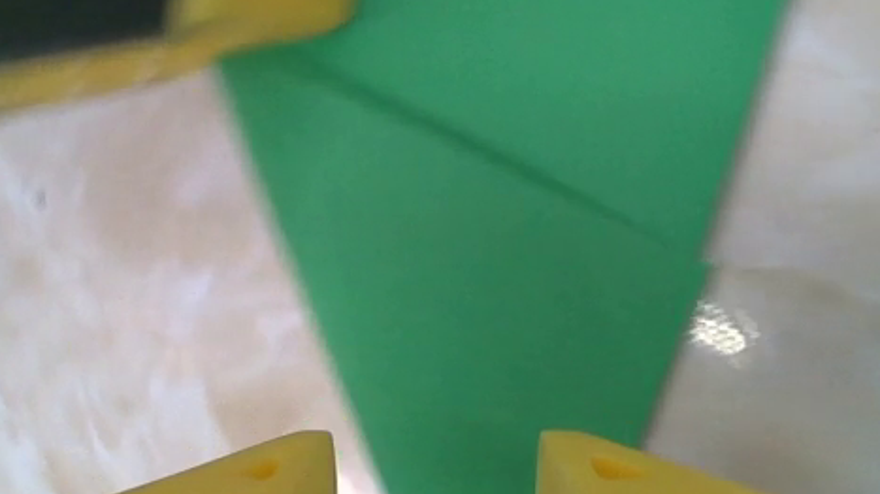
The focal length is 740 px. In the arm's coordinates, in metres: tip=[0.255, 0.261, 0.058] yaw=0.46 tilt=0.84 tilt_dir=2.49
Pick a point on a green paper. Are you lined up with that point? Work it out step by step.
Green paper: pixel (494, 161)
Where the gripper would land if it went straight down: (555, 444)
Error right in the image ≈ -0.007 m
Error up in the image ≈ 0.054 m
Image right, in the arm's axes = (cos(yaw), sin(yaw)) = (cos(0.46), sin(0.46)) = (0.896, 0.444)
Image up, in the arm's axes = (-sin(yaw), cos(yaw)) = (-0.444, 0.896)
Move = error right × image right + error up × image up = -0.007 × (0.896, 0.444) + 0.054 × (-0.444, 0.896) = (-0.030, 0.045) m
Target = tip + move = (0.255, 0.261) + (-0.030, 0.045) = (0.225, 0.306) m
Length of the move = √((-0.030)² + 0.045²) = 0.054 m
Lined up (within 0.02 m)? 0.054 ≥ 0.02, so no
